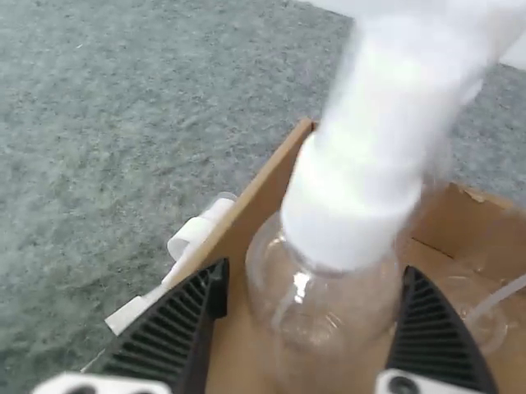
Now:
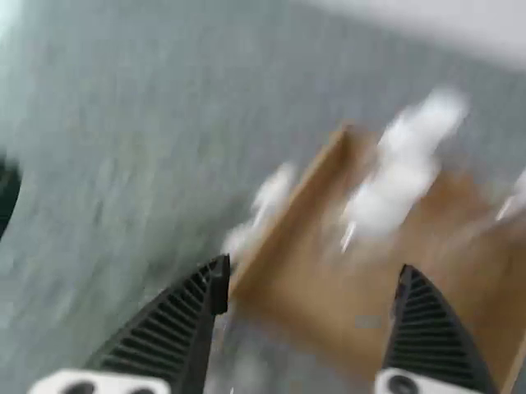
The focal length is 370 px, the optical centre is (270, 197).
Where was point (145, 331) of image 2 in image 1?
on the gripper
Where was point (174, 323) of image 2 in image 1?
on the gripper
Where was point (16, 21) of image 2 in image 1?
out of view
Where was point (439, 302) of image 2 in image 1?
on the gripper
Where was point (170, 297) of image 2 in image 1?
on the gripper
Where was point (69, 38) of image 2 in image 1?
out of view
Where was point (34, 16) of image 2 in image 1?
out of view
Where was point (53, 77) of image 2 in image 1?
out of view
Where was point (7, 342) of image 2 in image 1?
out of view
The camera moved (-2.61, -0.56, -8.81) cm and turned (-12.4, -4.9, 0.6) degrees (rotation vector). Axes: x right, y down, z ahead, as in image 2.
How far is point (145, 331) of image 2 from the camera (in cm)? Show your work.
Same point in image 1: it moves with the camera, so can't triangulate
Depth ≈ 9.5 cm
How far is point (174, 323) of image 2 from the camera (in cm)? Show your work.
Same point in image 1: it moves with the camera, so can't triangulate
Depth ≈ 9.9 cm
